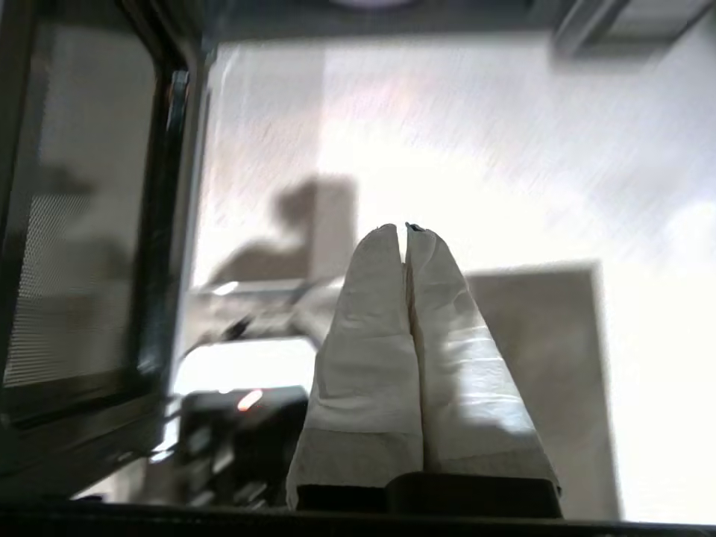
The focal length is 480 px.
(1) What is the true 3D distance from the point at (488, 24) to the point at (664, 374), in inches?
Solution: about 14.8 inches
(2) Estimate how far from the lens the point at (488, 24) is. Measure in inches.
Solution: about 18.0 inches
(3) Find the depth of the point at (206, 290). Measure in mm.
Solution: about 472 millimeters
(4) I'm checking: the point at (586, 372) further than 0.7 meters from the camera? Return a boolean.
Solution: false
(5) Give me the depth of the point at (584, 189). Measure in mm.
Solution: about 471 millimeters
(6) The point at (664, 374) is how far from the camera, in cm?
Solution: about 45.5 centimeters
